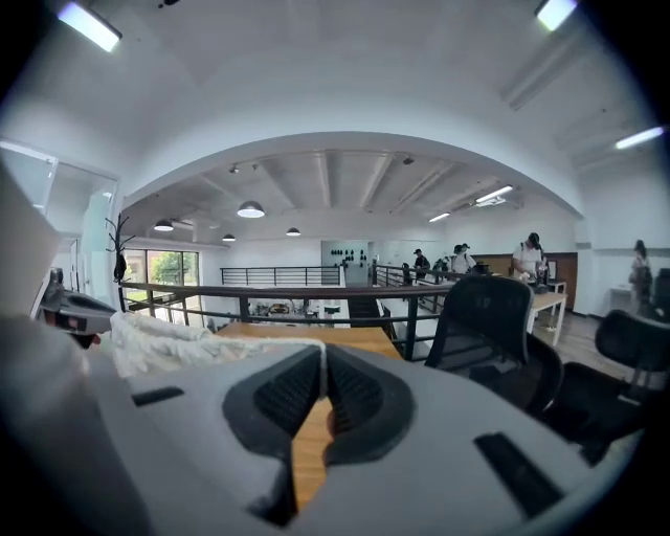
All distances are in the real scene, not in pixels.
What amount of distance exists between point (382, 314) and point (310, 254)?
3728mm

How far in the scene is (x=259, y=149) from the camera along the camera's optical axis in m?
1.084

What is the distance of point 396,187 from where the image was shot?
178.17 inches

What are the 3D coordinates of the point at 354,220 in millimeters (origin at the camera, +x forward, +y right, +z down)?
(6461, 1169, -1966)

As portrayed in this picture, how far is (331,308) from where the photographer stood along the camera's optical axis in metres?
6.533

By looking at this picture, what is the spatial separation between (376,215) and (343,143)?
577.5 centimetres

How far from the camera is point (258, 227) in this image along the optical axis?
6539 millimetres

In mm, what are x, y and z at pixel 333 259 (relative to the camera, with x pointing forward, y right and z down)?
(6606, 284, -327)

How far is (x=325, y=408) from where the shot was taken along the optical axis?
1.219ft

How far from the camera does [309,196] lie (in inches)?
215.04

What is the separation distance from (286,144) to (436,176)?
4.064 meters

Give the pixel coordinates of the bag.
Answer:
(157, 341)

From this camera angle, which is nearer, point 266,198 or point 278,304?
point 266,198

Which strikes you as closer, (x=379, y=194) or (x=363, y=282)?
(x=379, y=194)

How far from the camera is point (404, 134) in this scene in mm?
929

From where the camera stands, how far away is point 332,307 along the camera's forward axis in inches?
255.92

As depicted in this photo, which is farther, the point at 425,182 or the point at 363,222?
the point at 363,222

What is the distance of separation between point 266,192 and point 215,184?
1652 mm
